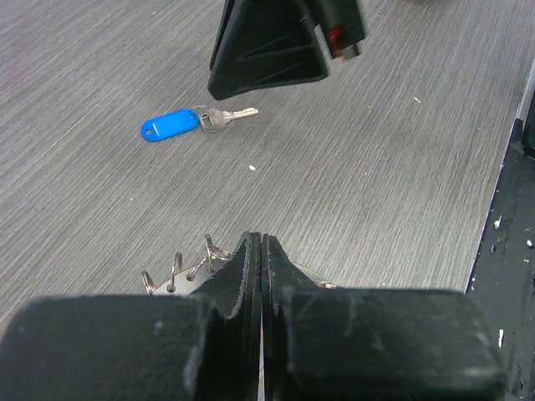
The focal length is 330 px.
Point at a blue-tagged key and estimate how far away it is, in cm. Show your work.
Location: (173, 124)
Edges: (141, 134), (197, 116)
Apparent size = sqrt((197 - 141)^2 + (134 - 116)^2) = 59 px
True size: about 4.8 cm
Distance = focal length * true size / apparent size = 330 * 4.8 / 59 = 26.8 cm
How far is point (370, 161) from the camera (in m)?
0.286
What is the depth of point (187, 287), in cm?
22.1
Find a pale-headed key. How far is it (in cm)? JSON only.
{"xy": [212, 119], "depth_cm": 28.5}
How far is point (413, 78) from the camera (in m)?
0.337
